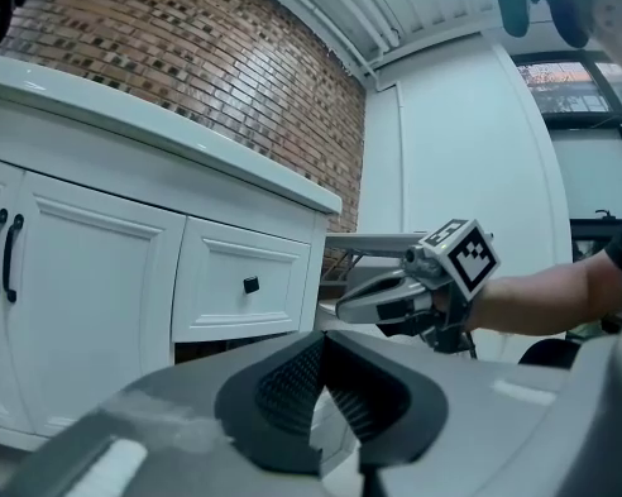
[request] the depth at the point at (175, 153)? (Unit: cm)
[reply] Approx. 26 centimetres
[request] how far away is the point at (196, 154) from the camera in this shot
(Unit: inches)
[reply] Approx. 10 inches
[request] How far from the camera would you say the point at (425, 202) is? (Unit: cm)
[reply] Approx. 106 centimetres
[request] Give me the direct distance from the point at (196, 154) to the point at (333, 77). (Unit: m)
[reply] Approx. 1.47 metres
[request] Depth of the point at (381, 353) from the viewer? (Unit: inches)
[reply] Approx. 3 inches
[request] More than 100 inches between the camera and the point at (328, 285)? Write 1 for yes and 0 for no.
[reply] 0
